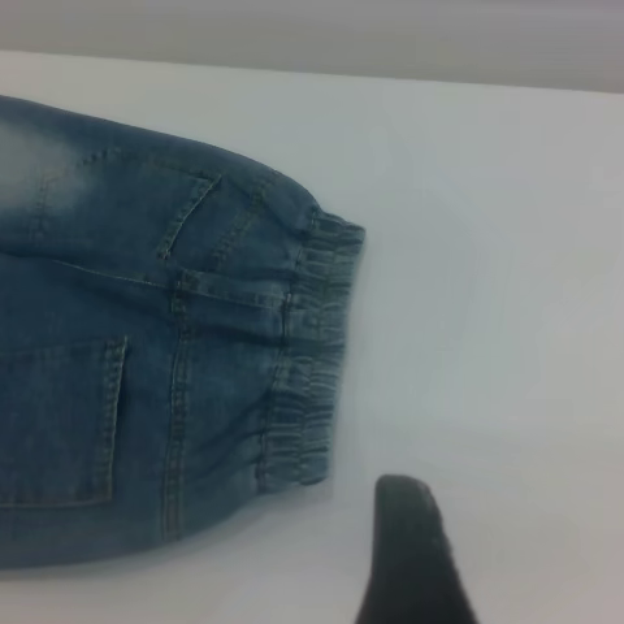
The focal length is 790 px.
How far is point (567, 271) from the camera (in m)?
0.561
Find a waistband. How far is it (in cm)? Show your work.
Pixel: (310, 351)
Opposite edges: (283, 350), (340, 360)
Size in pixels = sqrt((340 - 283)^2 + (360 - 350)^2) = 58 px
Real size ≈ 3.8 cm
Depth = focal length * real size / size in pixels = 790 * 3.8 / 58 = 51.8 cm
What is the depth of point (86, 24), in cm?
79.3
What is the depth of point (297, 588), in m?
0.431
